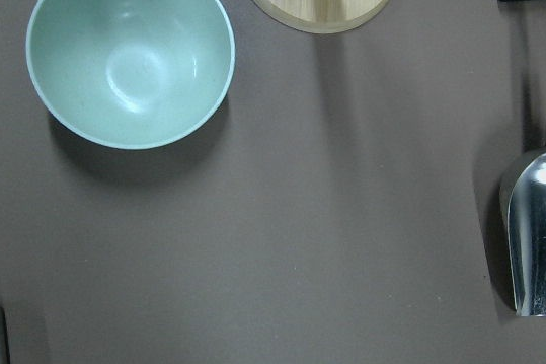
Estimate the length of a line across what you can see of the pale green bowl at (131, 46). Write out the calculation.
Physical size ≈ 13.3 cm
Edge pixels: (26, 50), (234, 50)
Size in the image = 234 − 26 = 208 px
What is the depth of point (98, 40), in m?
0.346
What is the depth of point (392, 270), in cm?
38.5
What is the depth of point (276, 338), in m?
0.365
